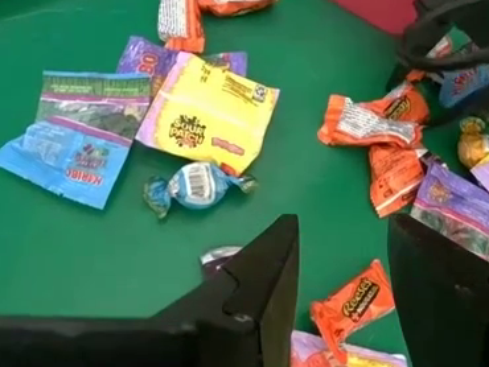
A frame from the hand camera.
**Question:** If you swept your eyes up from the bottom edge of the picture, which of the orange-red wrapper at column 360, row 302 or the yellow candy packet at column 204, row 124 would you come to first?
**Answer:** The orange-red wrapper.

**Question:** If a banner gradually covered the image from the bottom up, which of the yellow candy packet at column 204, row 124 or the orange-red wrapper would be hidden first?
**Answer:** The orange-red wrapper.

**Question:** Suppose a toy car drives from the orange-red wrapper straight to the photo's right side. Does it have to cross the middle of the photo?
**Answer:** No.

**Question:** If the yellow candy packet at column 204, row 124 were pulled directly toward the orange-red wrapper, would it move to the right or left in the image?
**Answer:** Right.

